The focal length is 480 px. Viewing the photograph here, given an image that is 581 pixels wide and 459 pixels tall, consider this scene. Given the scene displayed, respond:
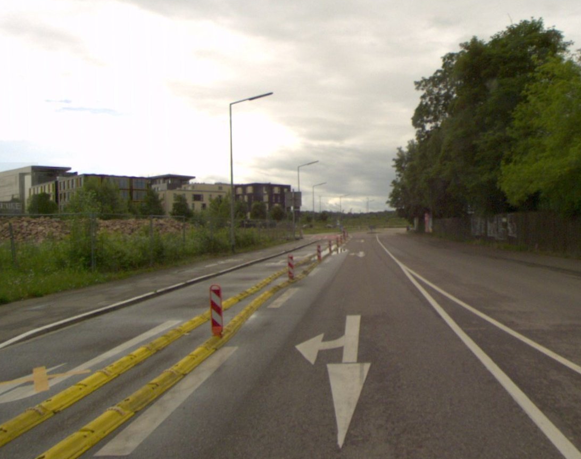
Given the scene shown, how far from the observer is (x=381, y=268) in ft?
58.1

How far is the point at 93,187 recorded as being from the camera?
72698 millimetres

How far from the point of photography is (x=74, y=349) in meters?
7.56

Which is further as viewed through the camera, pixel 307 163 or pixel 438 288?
pixel 307 163

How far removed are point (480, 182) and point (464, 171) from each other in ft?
5.17

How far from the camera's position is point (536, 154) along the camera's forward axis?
18364mm

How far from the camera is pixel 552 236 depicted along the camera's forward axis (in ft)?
68.0

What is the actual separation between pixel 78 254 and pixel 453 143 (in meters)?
18.7

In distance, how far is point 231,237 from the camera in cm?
2902

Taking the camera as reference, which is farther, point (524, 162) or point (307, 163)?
point (307, 163)

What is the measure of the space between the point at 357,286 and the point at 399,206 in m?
58.4

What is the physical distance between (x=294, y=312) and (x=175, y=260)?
482 inches

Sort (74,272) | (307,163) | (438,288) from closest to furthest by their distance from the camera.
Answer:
1. (438,288)
2. (74,272)
3. (307,163)

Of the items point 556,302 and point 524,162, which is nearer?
point 556,302

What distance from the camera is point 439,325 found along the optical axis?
7.53m

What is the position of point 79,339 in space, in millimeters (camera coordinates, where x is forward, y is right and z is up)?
(8211, -3191, -1723)

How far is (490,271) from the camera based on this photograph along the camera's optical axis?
1620 cm

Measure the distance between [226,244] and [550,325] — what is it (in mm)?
21536

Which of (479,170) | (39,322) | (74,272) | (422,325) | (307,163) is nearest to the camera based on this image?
(422,325)

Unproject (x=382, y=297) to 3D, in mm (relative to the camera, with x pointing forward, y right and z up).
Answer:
(10804, 2169, -1538)

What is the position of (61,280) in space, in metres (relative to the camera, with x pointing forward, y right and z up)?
(13.34, -5.60, -1.29)

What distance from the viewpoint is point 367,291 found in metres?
11.9

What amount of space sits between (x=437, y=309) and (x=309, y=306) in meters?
2.67
